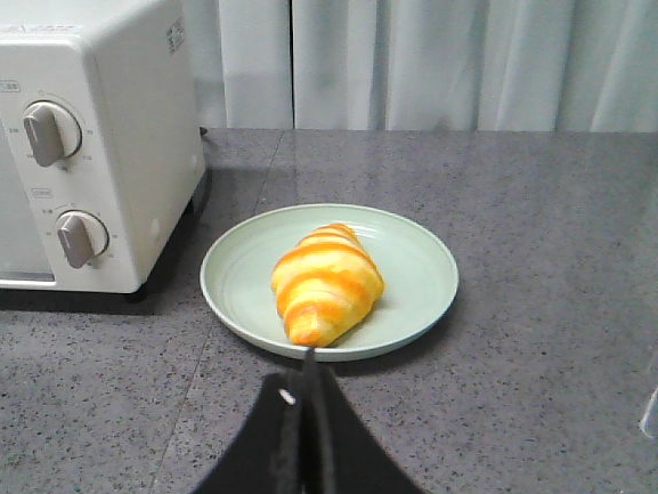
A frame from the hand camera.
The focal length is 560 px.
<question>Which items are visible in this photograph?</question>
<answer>A croissant-shaped item, a pale green plate, a white appliance with two knobs, and a dark speckled surface.</answer>
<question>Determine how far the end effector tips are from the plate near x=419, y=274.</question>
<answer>Approximately 0.346 m</answer>
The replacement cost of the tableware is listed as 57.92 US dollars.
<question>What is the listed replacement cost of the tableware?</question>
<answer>The listed replacement cost is 57.92 US dollars.</answer>
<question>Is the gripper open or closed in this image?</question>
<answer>The gripper appears to be closed.</answer>
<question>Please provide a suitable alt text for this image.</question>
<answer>A croissant-shaped item rests on a pale green plate beside a white appliance with two knobs.</answer>
